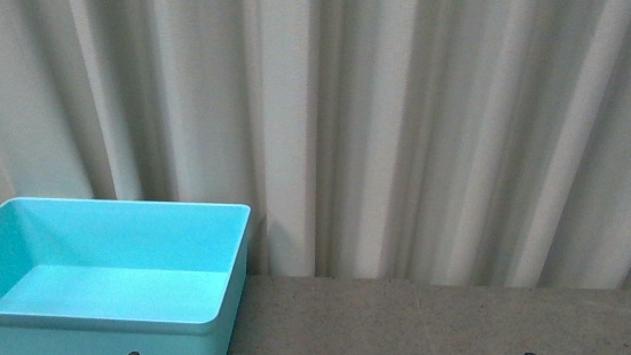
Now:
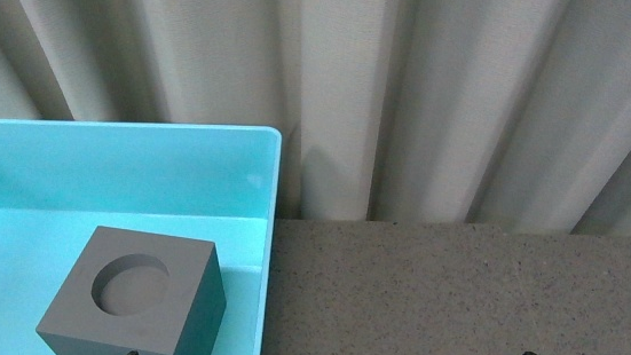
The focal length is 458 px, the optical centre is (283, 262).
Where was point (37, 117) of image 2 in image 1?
[90, 194]
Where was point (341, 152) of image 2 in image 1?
[290, 223]
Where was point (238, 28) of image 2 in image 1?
[223, 145]
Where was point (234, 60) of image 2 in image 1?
[220, 164]
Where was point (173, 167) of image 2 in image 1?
[177, 233]
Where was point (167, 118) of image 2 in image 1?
[176, 202]
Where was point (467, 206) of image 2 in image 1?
[384, 267]
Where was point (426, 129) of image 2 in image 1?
[347, 211]
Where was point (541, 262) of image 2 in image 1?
[436, 300]
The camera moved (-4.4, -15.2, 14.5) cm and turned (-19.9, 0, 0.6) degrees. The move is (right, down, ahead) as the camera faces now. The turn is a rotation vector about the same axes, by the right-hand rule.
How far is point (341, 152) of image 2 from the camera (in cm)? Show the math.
Same point in image 1: (290, 223)
Lens distortion: small
With the camera's turn undone = (290, 223) rotated by (19.9, 0, -0.6) degrees = (289, 51)
Shift in y = 51 - 152 = -101 px
Pixels from centre = 51 - 262 = -211 px
Depth = (focal length * move down - pixels from centre * move ahead) / shift = (458 * (-15.2) - (-211) * 14.5) / (-101) = (-6961.6 - (-3059.5)) / (-101) = -3902.1 / (-101) = 38.6 cm
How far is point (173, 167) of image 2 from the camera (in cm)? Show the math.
Same point in image 1: (177, 233)
Lens distortion: small
With the camera's turn undone = (177, 233) rotated by (19.9, 0, -0.6) degrees = (166, 64)
Shift in y = 64 - 167 = -103 px
Pixels from centre = 64 - 262 = -198 px
Depth = (focal length * move down - pixels from centre * move ahead) / shift = (458 * (-15.2) - (-198) * 14.5) / (-103) = (-6961.6 - (-2871)) / (-103) = -4090.6 / (-103) = 39.7 cm
